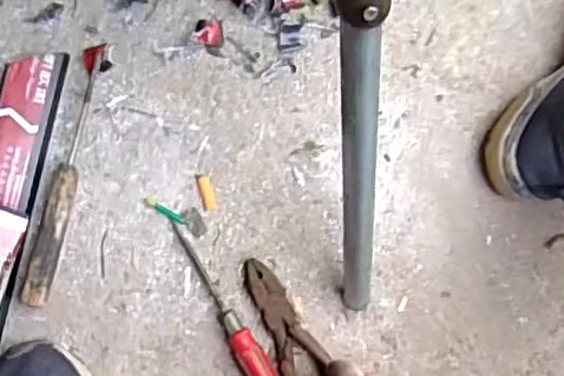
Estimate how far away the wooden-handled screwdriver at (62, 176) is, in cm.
60.5
